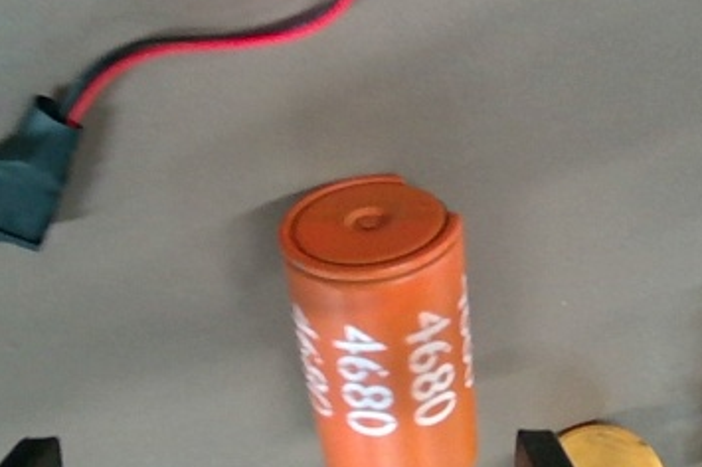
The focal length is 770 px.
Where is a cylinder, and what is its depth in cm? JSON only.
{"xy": [380, 341], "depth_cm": 18.0}
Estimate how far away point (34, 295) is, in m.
0.211
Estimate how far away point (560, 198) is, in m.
0.218
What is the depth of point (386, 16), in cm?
18.9
